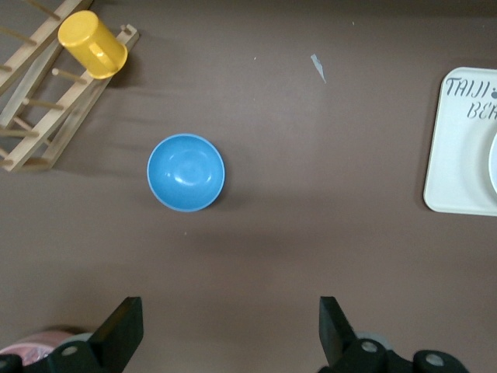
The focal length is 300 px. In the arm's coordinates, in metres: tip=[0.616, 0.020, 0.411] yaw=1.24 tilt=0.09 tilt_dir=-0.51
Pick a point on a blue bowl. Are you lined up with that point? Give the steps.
Blue bowl: pixel (185, 169)
Going straight down, the gripper lands at: (249, 183)
Error right in the image ≈ -0.116 m
Error up in the image ≈ 0.033 m
Image right, in the arm's axes = (cos(yaw), sin(yaw)) = (cos(1.24), sin(1.24)) = (0.325, 0.946)
Image up, in the arm's axes = (-sin(yaw), cos(yaw)) = (-0.946, 0.325)
Move = error right × image right + error up × image up = -0.116 × (0.325, 0.946) + 0.033 × (-0.946, 0.325) = (-0.069, -0.099) m
Target = tip + move = (0.616, 0.020) + (-0.069, -0.099) = (0.547, -0.079) m
Length of the move = √((-0.069)² + (-0.099)²) = 0.121 m
Lined up (within 0.02 m)? 0.121 ≥ 0.02, so no
